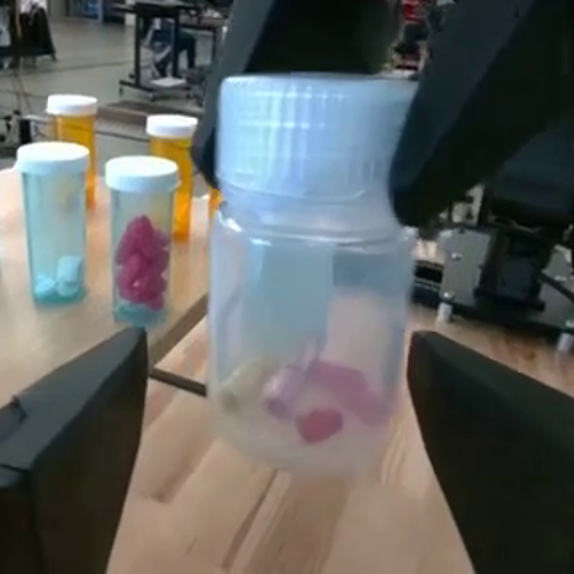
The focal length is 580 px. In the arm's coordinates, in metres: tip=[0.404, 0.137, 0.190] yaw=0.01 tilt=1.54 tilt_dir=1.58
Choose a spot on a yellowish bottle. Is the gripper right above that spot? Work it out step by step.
Yellowish bottle: pixel (172, 129)
Spot straight below the gripper: below the picture
Gap right in the picture ≈ -0.043 m
Gap up in the picture ≈ 0.196 m
Picture right, in the arm's axes = (cos(yaw), sin(yaw)) = (cos(0.01), sin(0.01)) = (1.000, 0.010)
Picture up, in the arm's axes = (-sin(yaw), cos(yaw)) = (-0.010, 1.000)
Move = gap right × picture right + gap up × picture up = -0.043 × (1.000, 0.010) + 0.196 × (-0.010, 1.000) = (-0.045, 0.196) m
Goal = tip + move = (0.404, 0.137) + (-0.045, 0.196) = (0.359, 0.333) m
Length of the move = √((-0.045)² + 0.196²) = 0.201 m
Lined up (within 0.02 m)? 0.201 ≥ 0.02, so no
